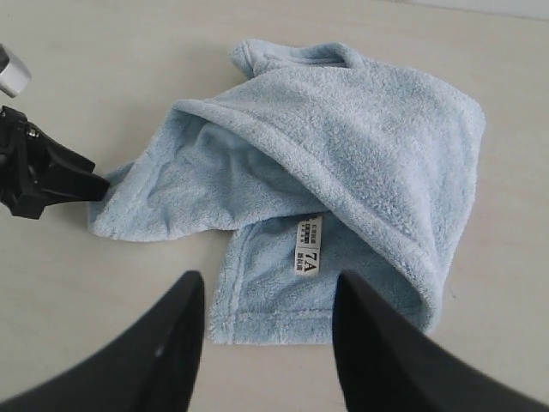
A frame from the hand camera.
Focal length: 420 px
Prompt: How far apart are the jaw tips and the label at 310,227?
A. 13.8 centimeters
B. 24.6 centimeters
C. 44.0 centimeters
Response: B. 24.6 centimeters

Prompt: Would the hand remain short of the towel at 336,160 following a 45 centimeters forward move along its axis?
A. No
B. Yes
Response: A. No

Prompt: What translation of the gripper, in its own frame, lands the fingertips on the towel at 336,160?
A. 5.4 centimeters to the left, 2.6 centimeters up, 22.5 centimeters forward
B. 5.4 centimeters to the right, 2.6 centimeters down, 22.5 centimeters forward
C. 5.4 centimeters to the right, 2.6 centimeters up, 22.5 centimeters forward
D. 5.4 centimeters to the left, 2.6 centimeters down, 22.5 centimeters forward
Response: B. 5.4 centimeters to the right, 2.6 centimeters down, 22.5 centimeters forward

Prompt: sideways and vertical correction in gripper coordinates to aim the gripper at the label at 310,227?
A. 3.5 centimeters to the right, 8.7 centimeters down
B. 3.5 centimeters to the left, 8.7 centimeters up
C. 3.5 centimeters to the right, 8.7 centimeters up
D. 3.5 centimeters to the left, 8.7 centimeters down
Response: A. 3.5 centimeters to the right, 8.7 centimeters down

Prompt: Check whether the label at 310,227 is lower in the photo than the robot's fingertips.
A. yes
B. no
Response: B. no

